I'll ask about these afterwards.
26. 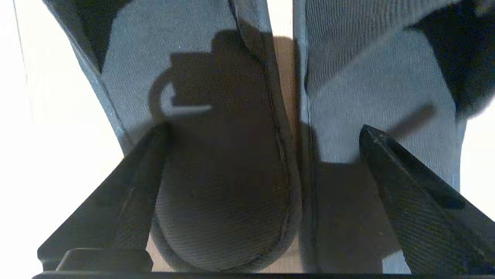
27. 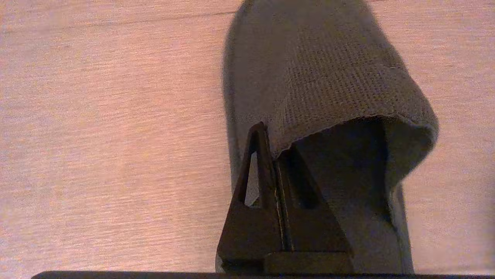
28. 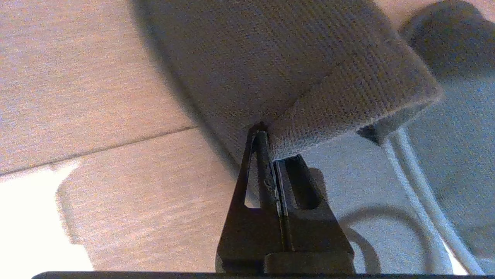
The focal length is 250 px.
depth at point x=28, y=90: 12.3 centimeters
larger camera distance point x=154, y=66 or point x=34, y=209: point x=154, y=66
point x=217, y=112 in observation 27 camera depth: 19.5 centimeters
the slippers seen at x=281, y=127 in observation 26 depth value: 11.2 centimeters
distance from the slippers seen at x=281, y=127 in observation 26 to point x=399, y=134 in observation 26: 5.6 centimeters
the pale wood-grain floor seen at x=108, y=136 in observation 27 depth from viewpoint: 19.2 centimeters
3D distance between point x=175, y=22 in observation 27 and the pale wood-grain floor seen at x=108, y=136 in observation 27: 11.5 centimeters
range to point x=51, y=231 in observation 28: 11.4 centimeters
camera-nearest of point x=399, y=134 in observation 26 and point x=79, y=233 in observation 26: point x=79, y=233 in observation 26
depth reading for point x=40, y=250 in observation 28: 11.1 centimeters
